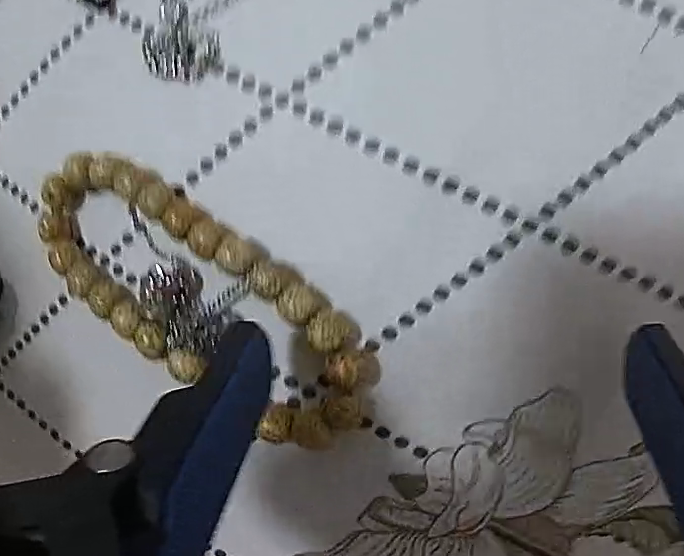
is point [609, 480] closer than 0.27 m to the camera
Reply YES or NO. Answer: YES
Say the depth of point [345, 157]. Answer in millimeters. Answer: 134 mm
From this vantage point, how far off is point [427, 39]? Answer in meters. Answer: 0.127 m
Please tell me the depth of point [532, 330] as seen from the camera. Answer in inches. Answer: 5.0 in
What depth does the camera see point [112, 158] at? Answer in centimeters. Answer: 14.8 cm
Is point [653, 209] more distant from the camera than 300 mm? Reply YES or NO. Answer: NO
